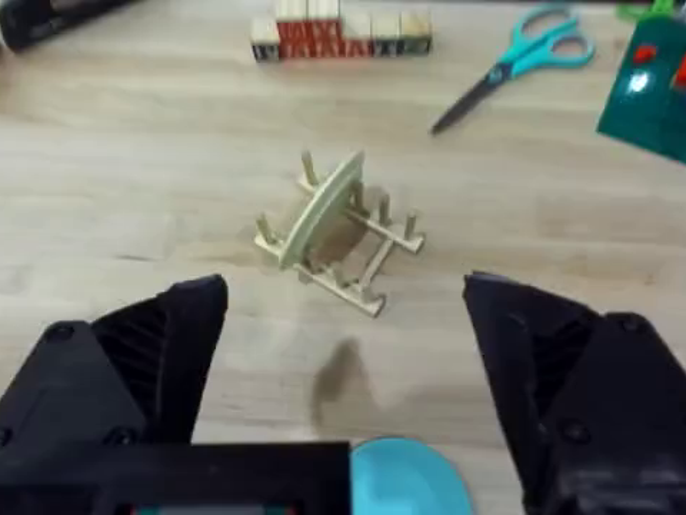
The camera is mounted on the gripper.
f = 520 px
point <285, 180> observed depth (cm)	49.6
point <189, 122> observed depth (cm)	52.2
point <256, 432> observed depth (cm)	42.7
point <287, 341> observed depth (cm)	44.8
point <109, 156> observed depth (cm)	51.4
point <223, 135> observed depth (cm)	51.5
